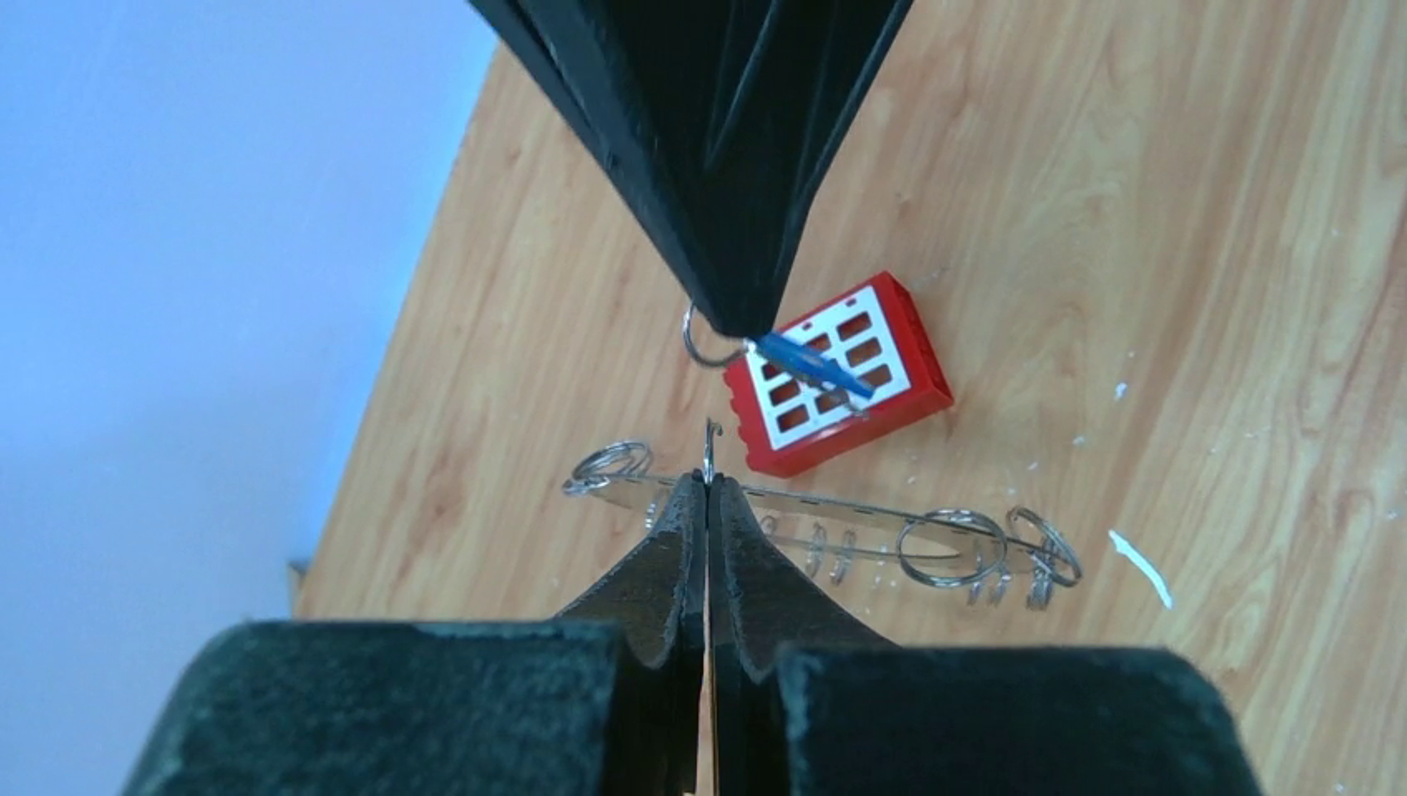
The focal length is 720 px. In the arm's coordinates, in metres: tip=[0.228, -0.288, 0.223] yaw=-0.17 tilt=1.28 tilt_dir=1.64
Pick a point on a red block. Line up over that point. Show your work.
Red block: pixel (798, 427)
Spot straight below the gripper: (995, 563)
Gap right in the image ≈ -0.075 m
Gap up in the image ≈ 0.064 m
Image right, in the arm's axes = (cos(yaw), sin(yaw)) = (cos(-0.17), sin(-0.17)) = (0.986, -0.169)
Image up, in the arm's axes = (-sin(yaw), cos(yaw)) = (0.169, 0.986)
Move = gap right · image right + gap up · image up = -0.075 · (0.986, -0.169) + 0.064 · (0.169, 0.986) = (-0.063, 0.076) m
New position = tip + move = (0.228, -0.288) + (-0.063, 0.076) = (0.165, -0.212) m
Distance to move = √((-0.063)² + 0.076²) = 0.099 m
Lined up to begin with (within 0.02 m)? 0.099 ≥ 0.02, so no
